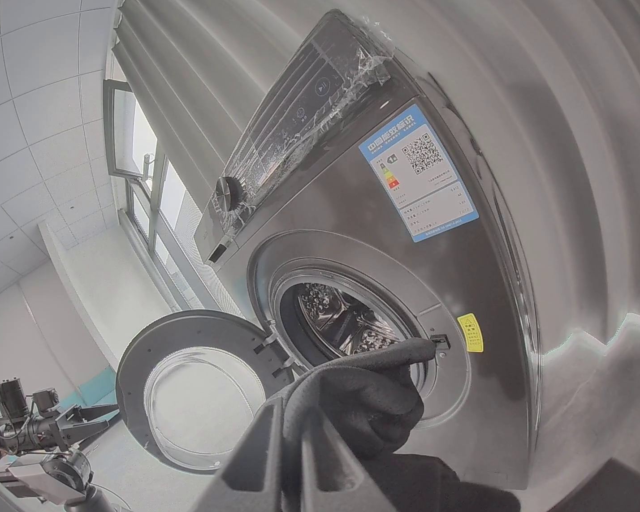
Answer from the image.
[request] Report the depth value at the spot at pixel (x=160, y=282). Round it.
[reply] About 3.2 m
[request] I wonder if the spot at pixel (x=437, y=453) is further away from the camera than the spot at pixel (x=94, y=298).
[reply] No
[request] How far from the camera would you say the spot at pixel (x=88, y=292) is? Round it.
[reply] About 2.5 m
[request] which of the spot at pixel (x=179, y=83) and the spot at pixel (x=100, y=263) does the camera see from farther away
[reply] The spot at pixel (x=100, y=263)
